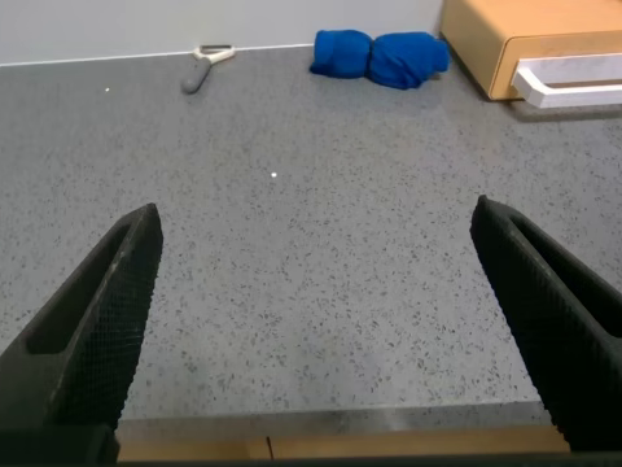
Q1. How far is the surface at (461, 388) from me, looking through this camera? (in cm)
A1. 27.0 cm

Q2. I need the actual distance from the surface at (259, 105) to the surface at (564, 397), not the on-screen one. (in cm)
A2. 48.9 cm

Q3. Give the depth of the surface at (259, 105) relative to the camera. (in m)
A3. 0.521 m

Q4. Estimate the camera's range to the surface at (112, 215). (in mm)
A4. 383 mm

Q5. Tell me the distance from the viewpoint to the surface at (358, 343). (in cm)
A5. 29.1 cm

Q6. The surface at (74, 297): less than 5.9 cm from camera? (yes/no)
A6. No

